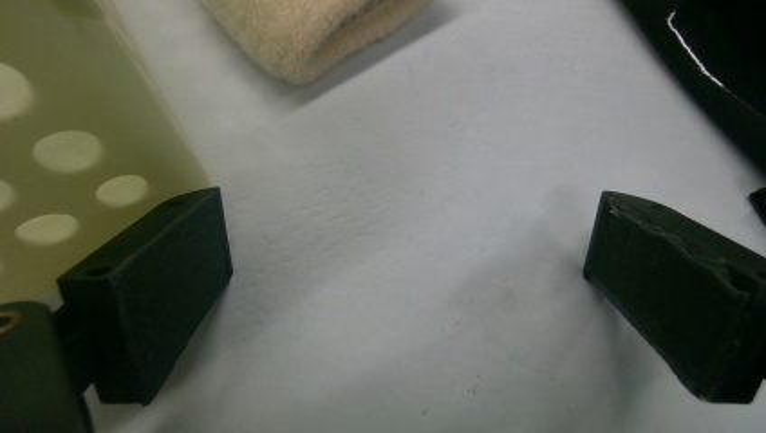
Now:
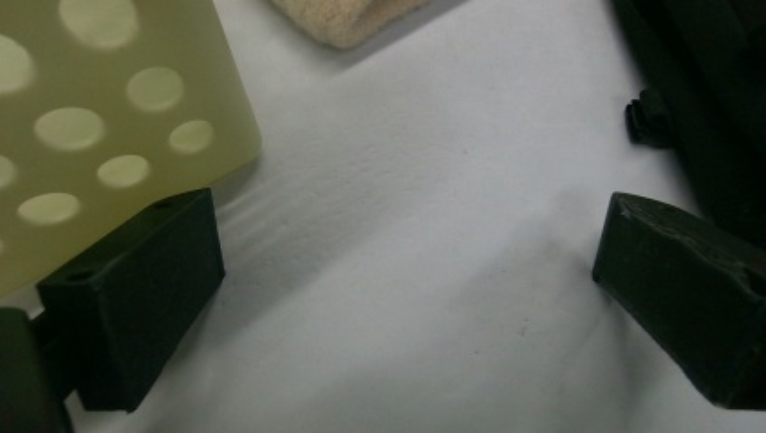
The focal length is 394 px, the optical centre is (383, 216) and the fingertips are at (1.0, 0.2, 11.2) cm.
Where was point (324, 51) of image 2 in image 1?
[280, 87]
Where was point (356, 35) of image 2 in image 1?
[312, 71]
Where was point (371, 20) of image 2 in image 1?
[328, 55]
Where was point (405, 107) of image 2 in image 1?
[362, 145]
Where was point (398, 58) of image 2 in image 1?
[356, 93]
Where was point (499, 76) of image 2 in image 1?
[461, 110]
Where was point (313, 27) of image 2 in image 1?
[267, 64]
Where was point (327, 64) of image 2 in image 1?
[284, 99]
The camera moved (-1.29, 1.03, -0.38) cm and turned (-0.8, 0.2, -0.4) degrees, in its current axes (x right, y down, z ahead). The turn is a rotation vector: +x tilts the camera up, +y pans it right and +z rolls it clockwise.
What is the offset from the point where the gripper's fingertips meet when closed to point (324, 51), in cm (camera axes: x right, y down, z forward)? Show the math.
Same point in image 1: (280, 87)
Lens distortion: small
Without the rotation = (280, 87) rotated by (0.8, -0.2, 0.4) degrees = (279, 80)
Shift in x = 279 - 324 = -45 px
Pixels from centre = 279 - 383 = -104 px
Depth = (focal length * move right - pixels from centre * move ahead) / shift = (394 * (-1.29) - (-104) * (-0.38)) / (-45) = (-508.26 - 39.52) / (-45) = -547.78 / (-45) = 12.2 cm
Right of the camera = (x - centre x) * depth / focal length = (324 - 383) * 12.2 / 394 = -1.8 cm
Down from the camera = (y - centre y) * depth / focal length = (51 - 216) * 12.2 / 394 = -5.1 cm
From the fingertips = (right, down, depth) - fingertips = (-1.8, -5.1, 12.2) - (1.0, 0.2, 11.2) = (-2.8, -5.3, 1.0) cm
Between the fingers? no
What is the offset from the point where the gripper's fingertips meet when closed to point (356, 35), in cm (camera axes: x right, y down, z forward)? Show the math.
Same point in image 1: (312, 71)
Lens distortion: small
Without the rotation = (312, 71) rotated by (0.8, -0.2, 0.4) degrees = (311, 64)
Shift in x = 311 - 356 = -45 px
Pixels from centre = 311 - 383 = -72 px
Depth = (focal length * move right - pixels from centre * move ahead) / shift = (394 * (-1.29) - (-72) * (-0.38)) / (-45) = (-508.26 - 27.36) / (-45) = -535.62 / (-45) = 11.9 cm
Right of the camera = (x - centre x) * depth / focal length = (356 - 383) * 11.9 / 394 = -0.8 cm
Down from the camera = (y - centre y) * depth / focal length = (35 - 216) * 11.9 / 394 = -5.5 cm
From the fingertips = (right, down, depth) - fingertips = (-0.8, -5.5, 11.9) - (1.0, 0.2, 11.2) = (-1.8, -5.7, 0.7) cm
Between the fingers? no
